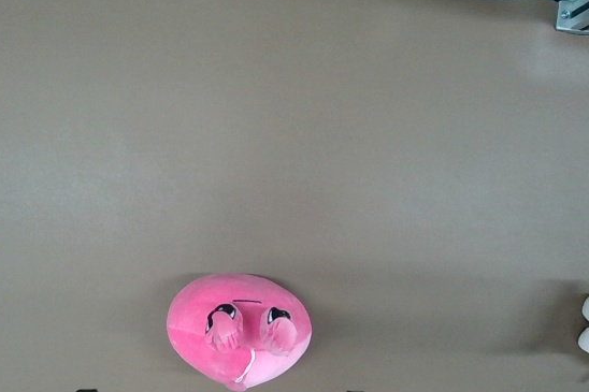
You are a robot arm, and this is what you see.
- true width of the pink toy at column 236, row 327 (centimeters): 17.3
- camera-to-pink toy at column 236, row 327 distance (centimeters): 45.0
